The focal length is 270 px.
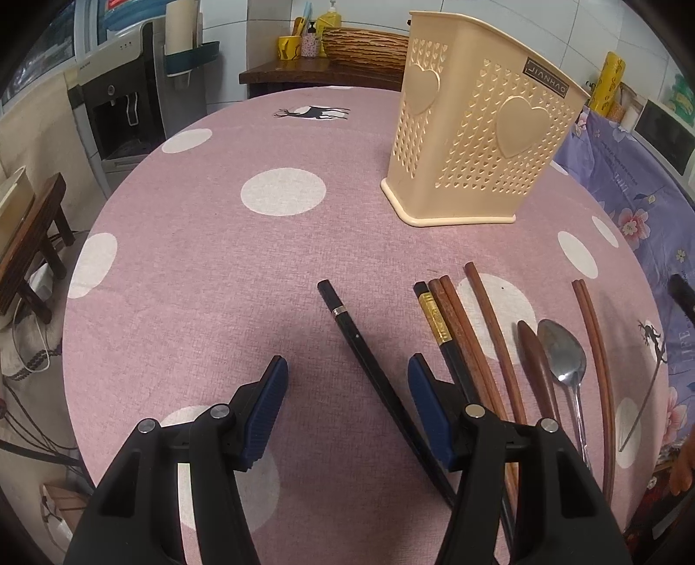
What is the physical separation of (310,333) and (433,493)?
0.106 m

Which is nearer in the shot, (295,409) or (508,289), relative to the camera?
(295,409)

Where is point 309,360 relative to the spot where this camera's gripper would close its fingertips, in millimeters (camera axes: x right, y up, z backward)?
(-20, 0, 0)

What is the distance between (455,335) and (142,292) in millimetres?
198

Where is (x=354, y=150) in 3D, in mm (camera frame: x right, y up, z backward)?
(7, 151, -256)

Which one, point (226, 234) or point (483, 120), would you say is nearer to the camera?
point (483, 120)

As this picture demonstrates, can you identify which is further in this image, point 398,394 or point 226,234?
point 226,234

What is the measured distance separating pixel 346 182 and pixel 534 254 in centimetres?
18.5

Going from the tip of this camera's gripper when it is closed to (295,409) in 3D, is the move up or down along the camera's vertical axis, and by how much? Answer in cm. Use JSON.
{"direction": "down", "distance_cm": 2.1}

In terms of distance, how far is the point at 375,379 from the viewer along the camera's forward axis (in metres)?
0.127

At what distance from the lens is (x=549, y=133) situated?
130 mm

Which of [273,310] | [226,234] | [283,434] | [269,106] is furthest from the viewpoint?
[269,106]

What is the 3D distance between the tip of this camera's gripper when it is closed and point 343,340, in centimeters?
1.2

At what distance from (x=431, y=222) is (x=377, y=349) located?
0.112m

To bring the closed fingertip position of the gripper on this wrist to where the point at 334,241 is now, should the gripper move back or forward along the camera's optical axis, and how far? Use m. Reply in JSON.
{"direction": "forward", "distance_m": 0.047}

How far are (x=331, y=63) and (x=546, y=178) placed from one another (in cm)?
73.2

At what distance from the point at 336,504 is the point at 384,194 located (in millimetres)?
220

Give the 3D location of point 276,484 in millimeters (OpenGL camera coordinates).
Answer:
(-32, -87, -94)

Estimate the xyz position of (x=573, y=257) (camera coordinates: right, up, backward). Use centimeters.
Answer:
(24.8, 3.8, -21.4)

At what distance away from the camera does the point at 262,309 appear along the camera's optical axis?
5.63 inches

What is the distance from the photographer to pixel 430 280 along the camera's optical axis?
6.40 inches

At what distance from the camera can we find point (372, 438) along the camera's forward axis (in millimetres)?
112

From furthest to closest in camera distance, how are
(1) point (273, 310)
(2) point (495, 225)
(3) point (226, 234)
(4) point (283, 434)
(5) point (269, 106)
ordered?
(5) point (269, 106) → (2) point (495, 225) → (3) point (226, 234) → (1) point (273, 310) → (4) point (283, 434)

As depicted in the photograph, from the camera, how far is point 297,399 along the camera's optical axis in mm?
119

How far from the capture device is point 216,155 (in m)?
0.232

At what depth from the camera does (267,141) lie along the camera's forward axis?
0.255m

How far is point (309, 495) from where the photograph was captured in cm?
9.4
